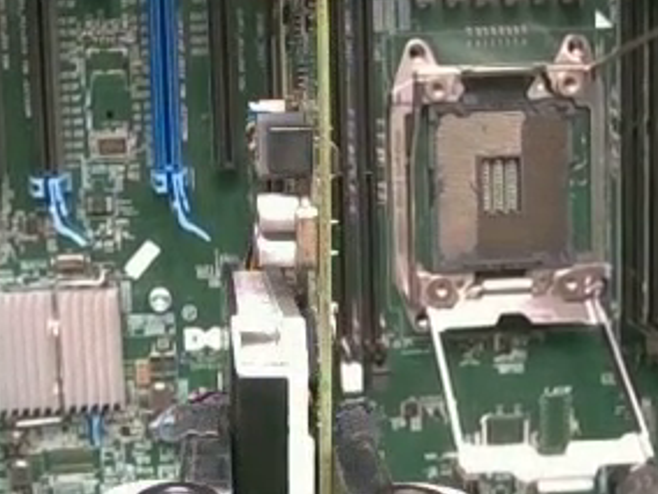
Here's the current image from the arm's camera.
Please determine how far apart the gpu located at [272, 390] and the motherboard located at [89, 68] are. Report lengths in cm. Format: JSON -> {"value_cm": 20.5}
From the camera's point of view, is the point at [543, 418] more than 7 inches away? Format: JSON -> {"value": true}
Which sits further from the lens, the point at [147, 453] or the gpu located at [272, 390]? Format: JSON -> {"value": "point at [147, 453]"}
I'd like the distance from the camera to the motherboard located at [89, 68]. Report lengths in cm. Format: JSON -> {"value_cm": 30.2}
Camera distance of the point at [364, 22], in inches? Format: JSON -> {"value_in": 12.2}
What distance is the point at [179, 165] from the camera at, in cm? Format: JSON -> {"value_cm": 30.5}
